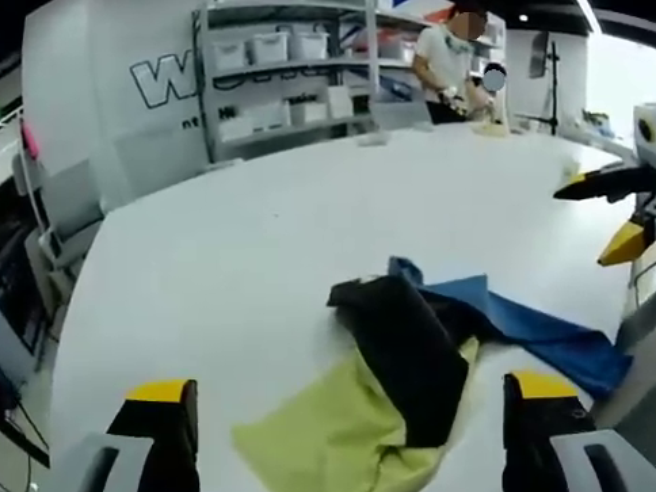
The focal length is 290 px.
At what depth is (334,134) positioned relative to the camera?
3031 millimetres

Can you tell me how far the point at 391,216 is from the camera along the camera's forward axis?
52.6 centimetres

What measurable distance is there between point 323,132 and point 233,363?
9.787 ft

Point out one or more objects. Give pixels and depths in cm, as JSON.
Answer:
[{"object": "person", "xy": [449, 53], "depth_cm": 144.4}, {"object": "white table", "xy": [256, 236], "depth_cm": 51.2}]

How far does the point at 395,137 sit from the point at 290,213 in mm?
838

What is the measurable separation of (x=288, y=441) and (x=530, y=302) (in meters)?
0.31

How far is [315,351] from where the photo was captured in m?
0.28

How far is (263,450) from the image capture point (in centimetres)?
18.8

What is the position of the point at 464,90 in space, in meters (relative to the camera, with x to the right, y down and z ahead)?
(0.878, -1.047, 1.554)

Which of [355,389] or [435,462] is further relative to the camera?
[355,389]

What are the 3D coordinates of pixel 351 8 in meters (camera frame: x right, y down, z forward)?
(0.148, -2.132, 1.933)

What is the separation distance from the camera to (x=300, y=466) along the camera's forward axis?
172 mm

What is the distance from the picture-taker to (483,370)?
0.751 feet

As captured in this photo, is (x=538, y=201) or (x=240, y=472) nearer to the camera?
(x=240, y=472)

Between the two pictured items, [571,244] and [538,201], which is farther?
[538,201]

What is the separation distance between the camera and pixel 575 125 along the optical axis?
213.4cm

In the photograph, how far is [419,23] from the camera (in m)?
2.34

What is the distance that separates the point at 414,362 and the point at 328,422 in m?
0.09
